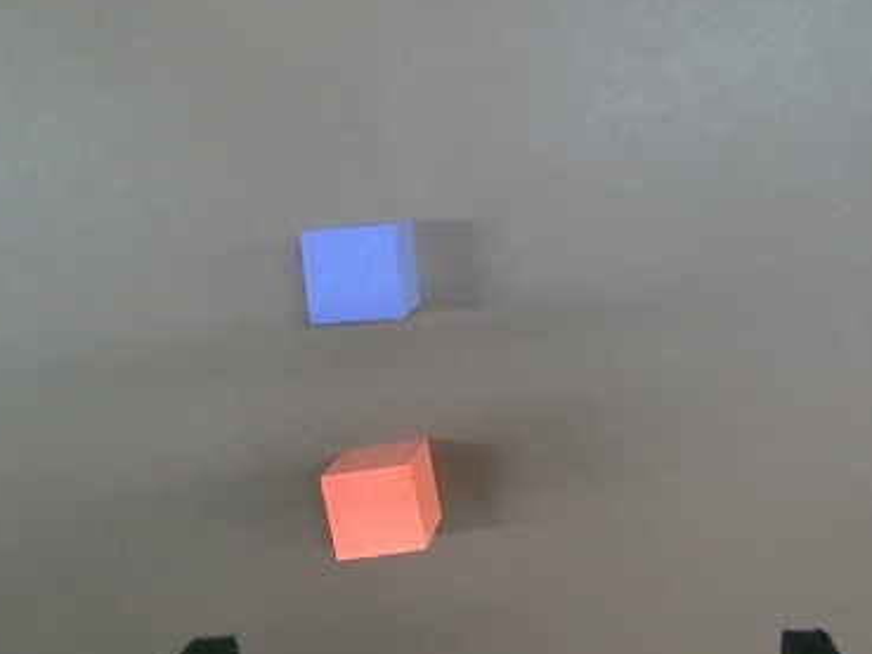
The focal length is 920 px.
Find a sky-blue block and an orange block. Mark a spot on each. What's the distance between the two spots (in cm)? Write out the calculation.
Sky-blue block: at (360, 265), depth ≈ 57.9 cm
Orange block: at (381, 487), depth ≈ 60.3 cm
Offset across the image ≈ 14.5 cm
Depth offset = 60.3 - 57.9 = 2.4 cm
Straight-line distance = sqrt(offset across the image^2 + depth offset^2) = sqrt(14.5^2 + 2.4^2) = 14.7 cm
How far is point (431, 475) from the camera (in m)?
0.65
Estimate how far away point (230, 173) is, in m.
0.63
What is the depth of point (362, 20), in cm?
61.1
